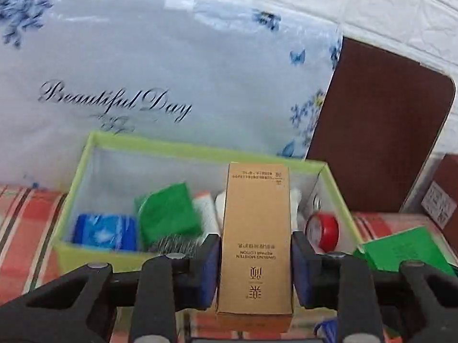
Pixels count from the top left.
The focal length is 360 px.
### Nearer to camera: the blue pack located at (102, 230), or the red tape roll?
The blue pack.

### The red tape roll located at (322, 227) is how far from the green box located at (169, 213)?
16 cm.

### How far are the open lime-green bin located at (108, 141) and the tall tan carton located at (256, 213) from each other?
27 cm.

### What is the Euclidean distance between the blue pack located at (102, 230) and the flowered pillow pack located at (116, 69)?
16 cm.

